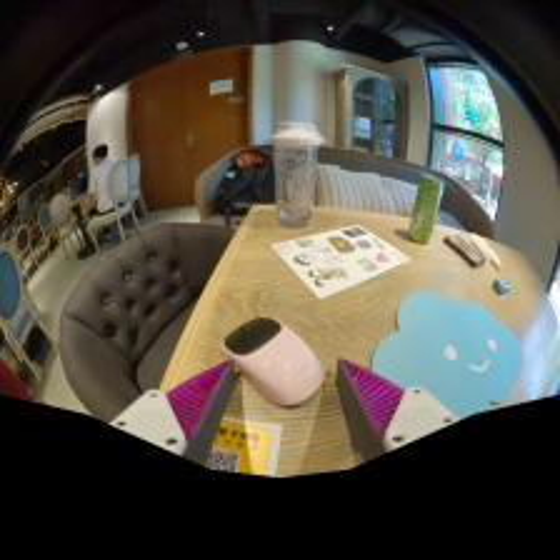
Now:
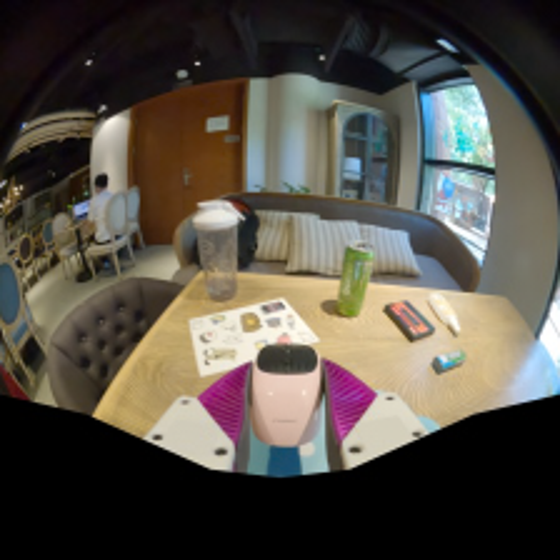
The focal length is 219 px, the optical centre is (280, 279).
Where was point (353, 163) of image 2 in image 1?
[364, 122]
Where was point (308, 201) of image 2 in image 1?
[329, 153]
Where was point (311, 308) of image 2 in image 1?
[388, 235]
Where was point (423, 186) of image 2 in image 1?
[433, 148]
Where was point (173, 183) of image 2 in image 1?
[176, 147]
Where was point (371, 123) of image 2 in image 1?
[380, 87]
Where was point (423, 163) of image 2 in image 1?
[433, 127]
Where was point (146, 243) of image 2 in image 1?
[148, 210]
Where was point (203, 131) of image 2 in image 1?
[206, 94]
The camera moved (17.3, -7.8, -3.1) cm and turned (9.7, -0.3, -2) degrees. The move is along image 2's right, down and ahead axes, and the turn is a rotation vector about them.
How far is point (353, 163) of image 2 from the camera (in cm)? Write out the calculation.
Match in image 1: (364, 122)
Lens distortion: too large to triangulate
Estimated depth ≈ 216.5 cm
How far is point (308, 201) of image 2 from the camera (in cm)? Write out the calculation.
Match in image 1: (329, 153)
Lens distortion: too large to triangulate
Estimated depth ≈ 145.0 cm
